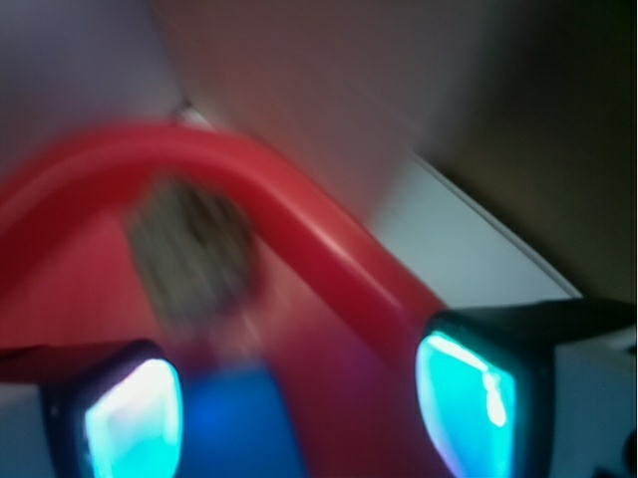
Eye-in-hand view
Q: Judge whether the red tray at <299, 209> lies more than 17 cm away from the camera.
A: No.
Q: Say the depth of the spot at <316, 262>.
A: ~8.5 cm.
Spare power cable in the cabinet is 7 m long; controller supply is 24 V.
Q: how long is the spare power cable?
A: The spare power cable is 7 m long.
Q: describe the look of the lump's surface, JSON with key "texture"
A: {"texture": "mottled and uneven, with darker patches"}
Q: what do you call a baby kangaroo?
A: A joey
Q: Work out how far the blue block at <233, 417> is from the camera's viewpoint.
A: ~8.2 cm.
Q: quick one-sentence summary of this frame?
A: A blurry close-up from a gripper camera shows a red container with a greyish-beige lump and a blue object in it, with two glowing cyan fingertips at the lower edge.
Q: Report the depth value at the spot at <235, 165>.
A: ~8.6 cm.
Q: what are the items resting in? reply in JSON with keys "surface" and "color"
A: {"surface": "container with a rounded rim", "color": "red"}
